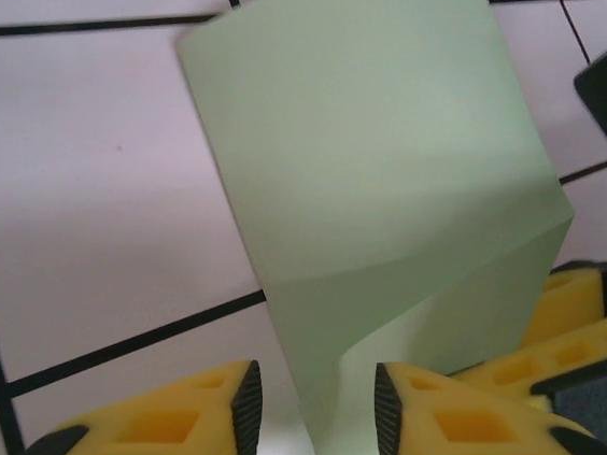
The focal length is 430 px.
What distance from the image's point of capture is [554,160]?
0.21 metres

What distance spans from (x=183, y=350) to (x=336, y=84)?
0.11 m

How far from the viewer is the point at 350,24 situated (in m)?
0.18

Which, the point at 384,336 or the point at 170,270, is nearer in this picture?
the point at 170,270

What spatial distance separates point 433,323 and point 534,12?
0.19 metres

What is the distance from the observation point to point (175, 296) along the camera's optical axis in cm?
12.8

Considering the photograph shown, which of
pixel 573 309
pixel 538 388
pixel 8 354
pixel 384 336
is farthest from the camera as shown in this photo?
pixel 384 336

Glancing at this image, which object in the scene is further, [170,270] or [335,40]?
[335,40]

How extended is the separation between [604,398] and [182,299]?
10.5cm

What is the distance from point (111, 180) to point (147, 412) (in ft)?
0.26

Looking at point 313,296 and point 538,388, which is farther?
point 313,296

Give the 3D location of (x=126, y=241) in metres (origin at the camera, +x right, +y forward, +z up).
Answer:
(-0.052, 0.126, -0.004)

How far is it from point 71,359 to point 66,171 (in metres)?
0.05

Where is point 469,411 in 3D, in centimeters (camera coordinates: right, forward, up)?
(2.8, 6.9, -3.0)

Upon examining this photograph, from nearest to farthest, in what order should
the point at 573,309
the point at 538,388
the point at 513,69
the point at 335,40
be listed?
the point at 538,388 → the point at 573,309 → the point at 335,40 → the point at 513,69

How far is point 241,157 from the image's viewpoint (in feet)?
0.48

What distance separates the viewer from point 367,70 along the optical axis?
0.17 m

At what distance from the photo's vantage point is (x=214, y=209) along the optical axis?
0.14 metres

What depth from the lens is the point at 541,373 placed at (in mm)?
89

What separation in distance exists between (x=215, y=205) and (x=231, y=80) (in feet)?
0.15

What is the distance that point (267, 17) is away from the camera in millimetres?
163

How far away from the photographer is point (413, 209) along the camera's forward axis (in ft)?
0.55

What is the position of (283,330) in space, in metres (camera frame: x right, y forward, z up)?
(-0.006, 0.137, -0.033)
